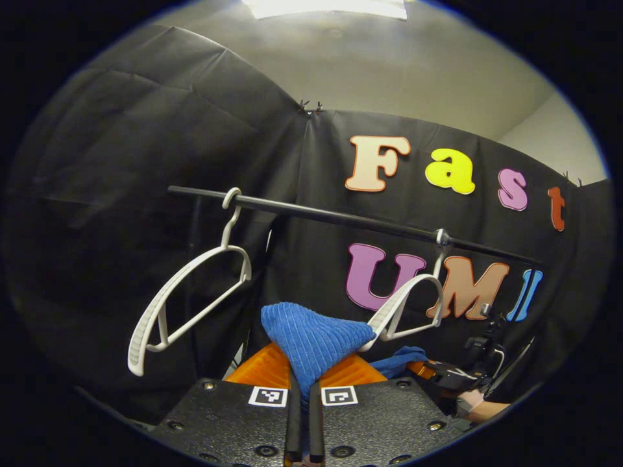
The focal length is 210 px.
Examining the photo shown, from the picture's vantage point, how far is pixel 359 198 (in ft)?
2.61

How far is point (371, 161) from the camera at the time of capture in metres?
0.79

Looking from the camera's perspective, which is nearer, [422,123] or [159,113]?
[159,113]

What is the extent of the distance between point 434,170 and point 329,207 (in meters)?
0.48

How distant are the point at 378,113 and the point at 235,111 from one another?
0.67 metres

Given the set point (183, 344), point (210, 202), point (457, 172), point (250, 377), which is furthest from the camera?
point (457, 172)

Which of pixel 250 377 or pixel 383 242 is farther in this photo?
pixel 383 242

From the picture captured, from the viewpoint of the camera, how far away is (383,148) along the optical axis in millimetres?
784

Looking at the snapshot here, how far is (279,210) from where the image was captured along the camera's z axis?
262mm

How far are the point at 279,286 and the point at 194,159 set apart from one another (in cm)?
67.2

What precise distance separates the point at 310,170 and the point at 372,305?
0.69m

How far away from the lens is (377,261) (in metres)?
0.76

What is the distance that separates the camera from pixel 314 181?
861 millimetres

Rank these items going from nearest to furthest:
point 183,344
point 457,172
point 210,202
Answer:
point 210,202 → point 183,344 → point 457,172

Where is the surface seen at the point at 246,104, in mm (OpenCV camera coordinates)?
(-217, -503, 553)

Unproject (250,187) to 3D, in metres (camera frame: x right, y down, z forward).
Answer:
(-0.213, -0.185, 0.687)

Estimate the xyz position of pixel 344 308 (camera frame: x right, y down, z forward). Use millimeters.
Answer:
(135, 345, 787)

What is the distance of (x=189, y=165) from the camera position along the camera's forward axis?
45.2 cm

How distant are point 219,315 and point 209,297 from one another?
0.11 meters

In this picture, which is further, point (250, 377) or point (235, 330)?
point (235, 330)

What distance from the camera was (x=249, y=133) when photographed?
61.5 cm

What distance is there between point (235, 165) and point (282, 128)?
323 millimetres

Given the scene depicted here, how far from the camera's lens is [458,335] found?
61.2 cm
